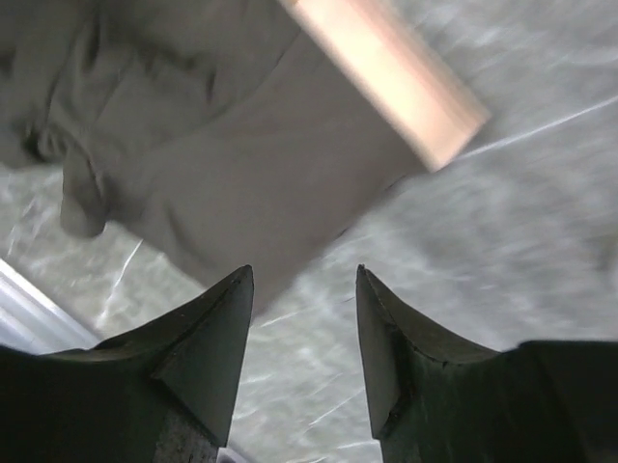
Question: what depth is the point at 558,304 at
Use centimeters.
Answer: 25.4 cm

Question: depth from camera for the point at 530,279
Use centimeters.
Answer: 25.0 cm

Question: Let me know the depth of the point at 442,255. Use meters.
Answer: 0.253 m

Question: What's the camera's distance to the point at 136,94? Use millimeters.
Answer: 241 mm

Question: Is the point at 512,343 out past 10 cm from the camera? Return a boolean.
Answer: true

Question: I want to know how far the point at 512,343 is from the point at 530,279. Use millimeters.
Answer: 53 mm

